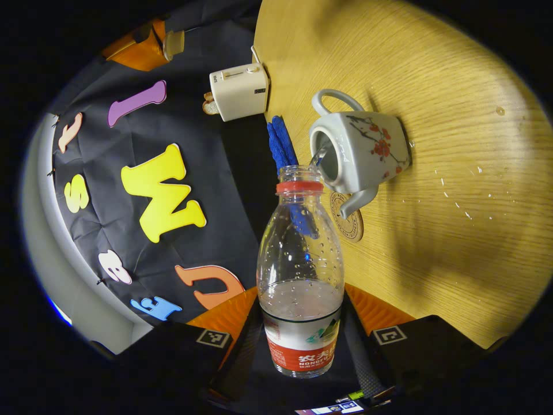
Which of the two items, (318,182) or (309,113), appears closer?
(318,182)

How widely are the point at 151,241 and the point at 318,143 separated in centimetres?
75.1

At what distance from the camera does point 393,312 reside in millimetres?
73

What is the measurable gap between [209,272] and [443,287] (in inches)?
28.12

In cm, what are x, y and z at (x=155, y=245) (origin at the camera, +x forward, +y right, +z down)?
(61.2, -49.1, 16.3)

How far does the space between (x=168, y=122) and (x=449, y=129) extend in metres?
0.73

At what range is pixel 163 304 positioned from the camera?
2.251 ft

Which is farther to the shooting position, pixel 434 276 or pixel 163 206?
pixel 163 206

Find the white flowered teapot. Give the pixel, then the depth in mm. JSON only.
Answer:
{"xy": [364, 149], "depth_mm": 88}

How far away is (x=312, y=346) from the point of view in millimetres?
84

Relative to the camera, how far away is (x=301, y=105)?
0.27 metres

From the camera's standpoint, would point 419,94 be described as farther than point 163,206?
No

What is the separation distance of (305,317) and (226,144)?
599 mm

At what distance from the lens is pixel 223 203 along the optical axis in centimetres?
59.6

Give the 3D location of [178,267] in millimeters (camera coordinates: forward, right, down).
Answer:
(638, -407, 266)

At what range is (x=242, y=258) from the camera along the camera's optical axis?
2.084 ft

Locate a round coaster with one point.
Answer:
(351, 221)

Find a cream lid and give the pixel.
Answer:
(174,42)

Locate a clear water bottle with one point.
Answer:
(299, 271)

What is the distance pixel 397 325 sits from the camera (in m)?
0.06

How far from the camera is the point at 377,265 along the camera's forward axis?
0.19 m
